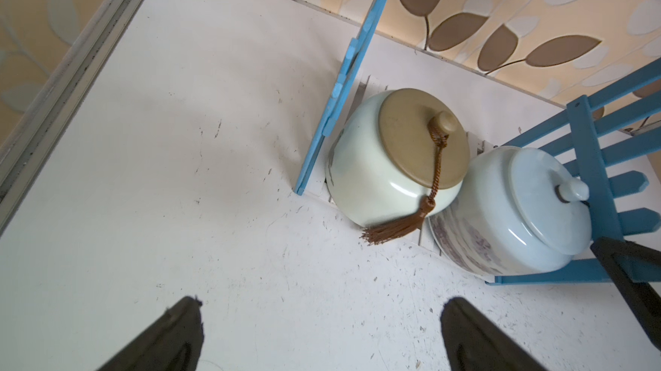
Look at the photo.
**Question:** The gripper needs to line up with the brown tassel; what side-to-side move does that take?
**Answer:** 5.7 cm to the right or so.

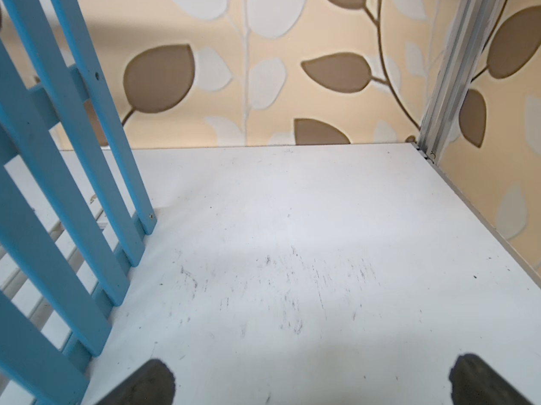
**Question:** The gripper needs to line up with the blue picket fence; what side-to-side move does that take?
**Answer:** 13.7 cm to the left or so.

